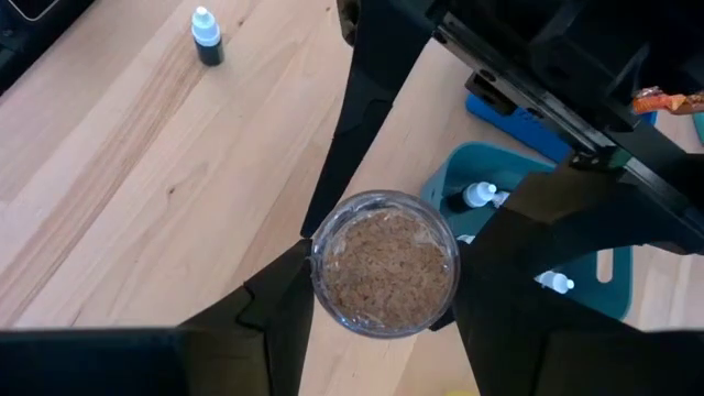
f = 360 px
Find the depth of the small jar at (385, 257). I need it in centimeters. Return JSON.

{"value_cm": 8.6}

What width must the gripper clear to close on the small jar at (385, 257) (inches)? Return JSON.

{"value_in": 1.4}

